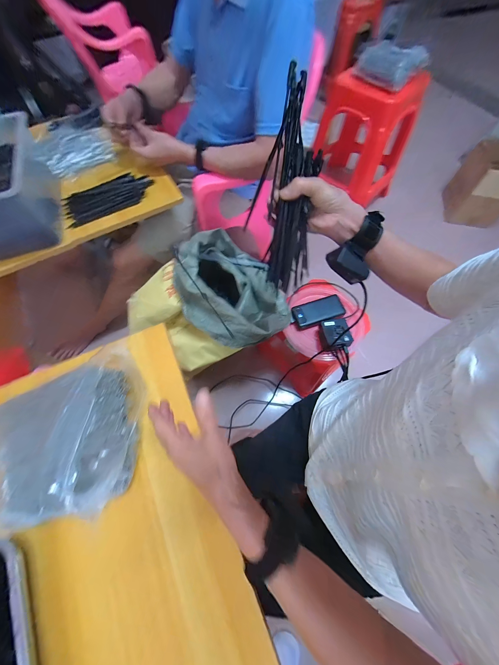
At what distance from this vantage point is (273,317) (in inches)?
23.80

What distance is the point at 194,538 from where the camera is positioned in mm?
352

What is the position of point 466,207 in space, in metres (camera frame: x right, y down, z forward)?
(1.052, -0.604, 1.109)

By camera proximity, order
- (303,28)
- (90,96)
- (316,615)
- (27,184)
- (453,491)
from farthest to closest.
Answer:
(90,96) → (27,184) → (303,28) → (316,615) → (453,491)

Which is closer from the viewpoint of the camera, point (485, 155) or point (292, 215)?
point (292, 215)

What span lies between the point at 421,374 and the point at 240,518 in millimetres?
227

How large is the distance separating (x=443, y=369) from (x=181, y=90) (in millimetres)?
1013

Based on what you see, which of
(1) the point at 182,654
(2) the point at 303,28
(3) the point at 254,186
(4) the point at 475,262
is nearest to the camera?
(4) the point at 475,262

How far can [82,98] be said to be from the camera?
4.941ft

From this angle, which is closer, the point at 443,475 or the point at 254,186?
the point at 443,475

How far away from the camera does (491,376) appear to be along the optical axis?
0.536ft

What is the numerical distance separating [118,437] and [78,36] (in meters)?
1.510

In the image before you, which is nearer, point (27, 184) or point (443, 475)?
point (443, 475)

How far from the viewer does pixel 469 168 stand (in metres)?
1.068

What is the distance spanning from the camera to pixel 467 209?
1.120 metres

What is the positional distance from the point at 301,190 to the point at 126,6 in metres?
1.619

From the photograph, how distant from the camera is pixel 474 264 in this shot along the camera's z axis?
0.806 ft

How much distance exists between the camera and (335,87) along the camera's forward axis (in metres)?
0.829

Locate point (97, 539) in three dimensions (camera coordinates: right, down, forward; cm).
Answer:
(-22.9, 31.2, 34.5)

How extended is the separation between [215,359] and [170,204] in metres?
0.417

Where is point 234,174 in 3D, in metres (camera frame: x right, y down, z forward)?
(-0.042, -0.431, 0.624)

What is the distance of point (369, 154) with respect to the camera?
1316 mm

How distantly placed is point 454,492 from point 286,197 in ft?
1.152
